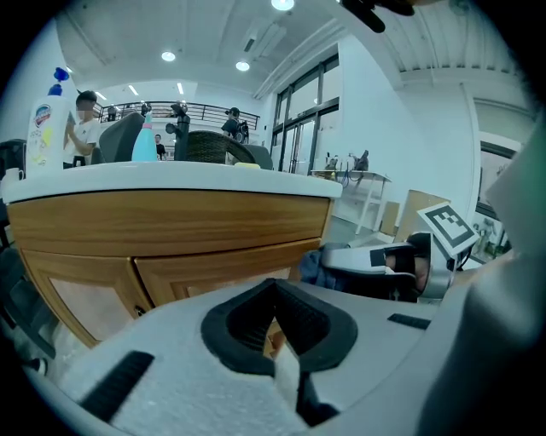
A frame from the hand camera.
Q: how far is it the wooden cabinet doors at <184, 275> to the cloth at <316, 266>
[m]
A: 0.162 m
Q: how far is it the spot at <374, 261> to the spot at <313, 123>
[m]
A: 4.332 m
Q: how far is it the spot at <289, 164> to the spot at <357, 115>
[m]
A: 2.702 m
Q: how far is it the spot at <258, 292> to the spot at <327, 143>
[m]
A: 3.727 m
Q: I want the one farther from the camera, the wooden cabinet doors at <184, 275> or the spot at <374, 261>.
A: the wooden cabinet doors at <184, 275>
